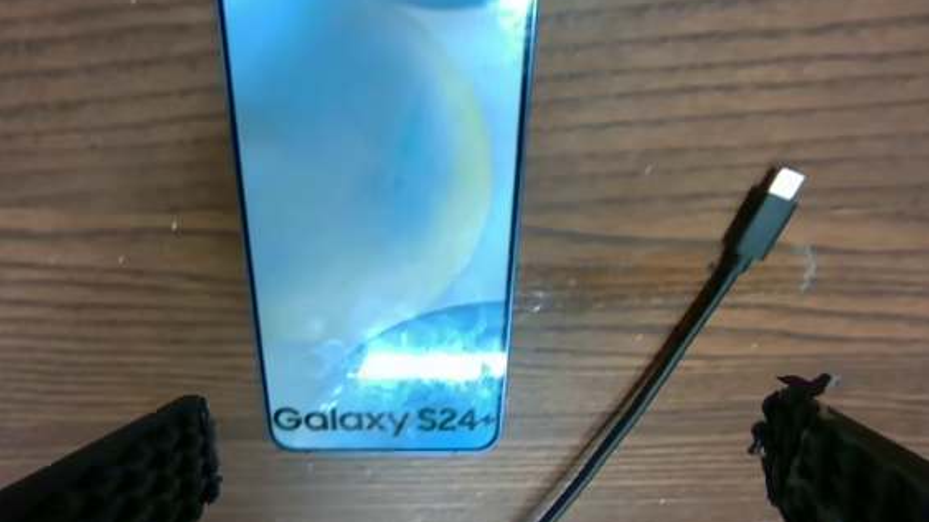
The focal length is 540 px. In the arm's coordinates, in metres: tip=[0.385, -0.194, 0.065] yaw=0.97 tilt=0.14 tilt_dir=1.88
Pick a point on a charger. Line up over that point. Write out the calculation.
Charger: at (766, 222)
Going straight down, the gripper lands at: (454, 280)
Offset right in the picture ≈ 0.092 m
Offset up in the picture ≈ 0.016 m
Picture right, in the arm's axes = (cos(yaw), sin(yaw)) = (cos(0.97), sin(0.97)) = (0.565, 0.825)
Picture up, in the arm's axes = (-sin(yaw), cos(yaw)) = (-0.825, 0.565)
Move = offset right × picture right + offset up × picture up = 0.092 × (0.565, 0.825) + 0.016 × (-0.825, 0.565) = (0.039, 0.085) m
New position = tip + move = (0.385, -0.194) + (0.039, 0.085) = (0.424, -0.109) m
Length of the move = √(0.039² + 0.085²) = 0.094 m
Lined up before moving (within 0.02 m)? 0.094 ≥ 0.02, so no
